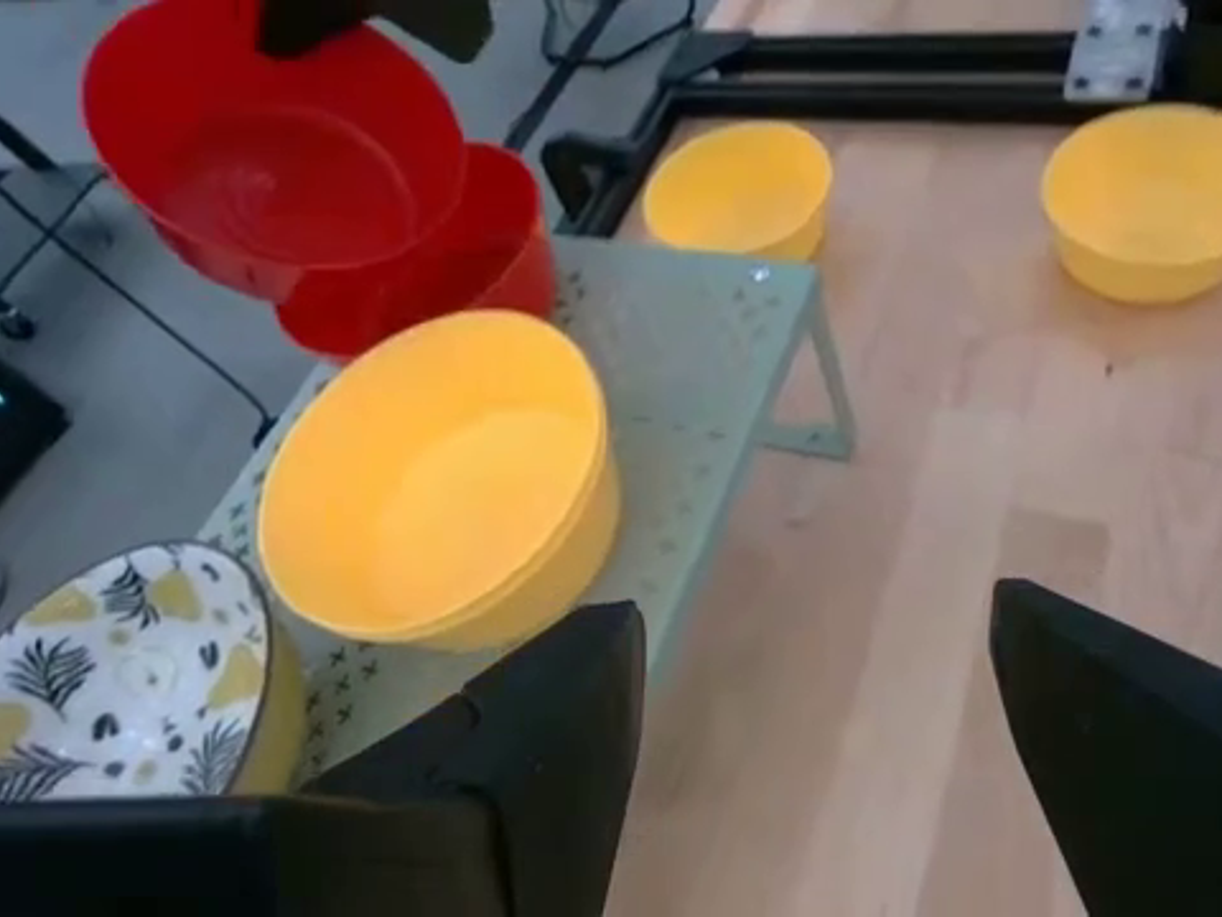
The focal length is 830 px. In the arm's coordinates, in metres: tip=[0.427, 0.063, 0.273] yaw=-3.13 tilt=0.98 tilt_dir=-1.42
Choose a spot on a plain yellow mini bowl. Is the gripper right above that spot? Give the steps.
Plain yellow mini bowl: at (441, 497)
Going straight down, the gripper lands at: (903, 901)
Gap right in the picture ~ -0.143 m
Gap up in the picture ~ 0.115 m
Picture right, in the arm's axes = (cos(yaw), sin(yaw)) = (cos(-3.13), sin(-3.13)) = (-1.000, -0.012)
Picture up, in the arm's axes = (-sin(yaw), cos(yaw)) = (0.012, -1.000)
Move = gap right * picture right + gap up * picture up = -0.143 * (-1.000, -0.012) + 0.115 * (0.012, -1.000) = (0.144, -0.113) m
Target = tip + move = (0.427, 0.063) + (0.144, -0.113) = (0.571, -0.050) m
Distance to move = sqrt(0.144**2 + (-0.113)**2) = 0.183 m
Lined up (within 0.02 m)? 0.183 >= 0.02, so no
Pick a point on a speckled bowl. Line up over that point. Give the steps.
Speckled bowl: at (131, 696)
Going straight down, the gripper lands at: (903, 901)
Gap right in the picture ~ -0.248 m
Gap up in the picture ~ 0.051 m
Picture right, in the arm's axes = (cos(yaw), sin(yaw)) = (cos(-3.13), sin(-3.13)) = (-1.000, -0.012)
Picture up, in the arm's axes = (-sin(yaw), cos(yaw)) = (0.012, -1.000)
Move = gap right * picture right + gap up * picture up = -0.248 * (-1.000, -0.012) + 0.051 * (0.012, -1.000) = (0.249, -0.048) m
Target = tip + move = (0.427, 0.063) + (0.249, -0.048) = (0.676, 0.015) m
Distance to move = sqrt(0.249**2 + (-0.048)**2) = 0.254 m
Lined up before moving (within 0.02 m)? 0.254 >= 0.02, so no
